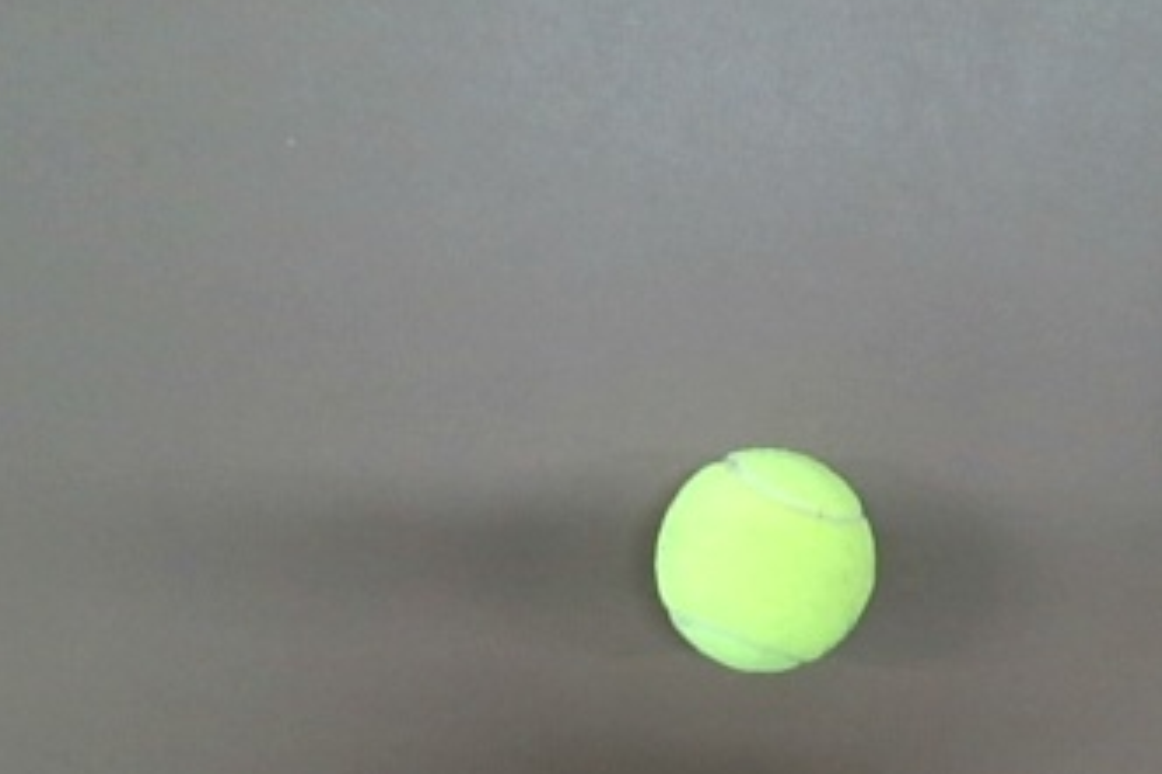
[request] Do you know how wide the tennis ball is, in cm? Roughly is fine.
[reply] Probably around 6 centimeters.
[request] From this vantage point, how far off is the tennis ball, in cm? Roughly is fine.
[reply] Somewhere near 39 centimeters.
